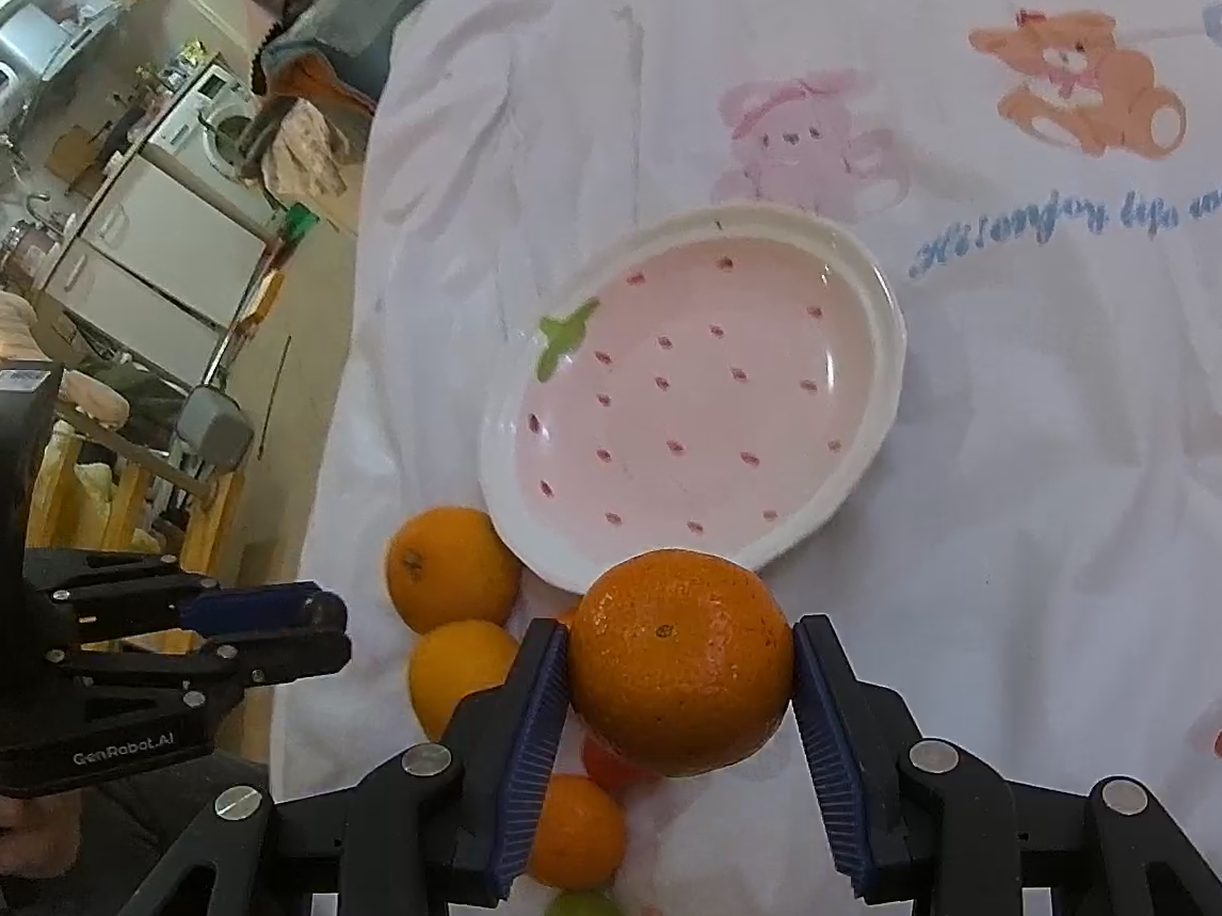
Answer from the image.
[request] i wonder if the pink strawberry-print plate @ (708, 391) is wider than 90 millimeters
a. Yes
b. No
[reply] a
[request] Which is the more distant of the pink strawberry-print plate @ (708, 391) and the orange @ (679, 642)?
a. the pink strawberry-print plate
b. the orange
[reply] a
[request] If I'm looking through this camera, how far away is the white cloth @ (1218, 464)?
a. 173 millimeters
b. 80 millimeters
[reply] a
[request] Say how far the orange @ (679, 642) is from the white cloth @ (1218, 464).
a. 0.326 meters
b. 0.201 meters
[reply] b
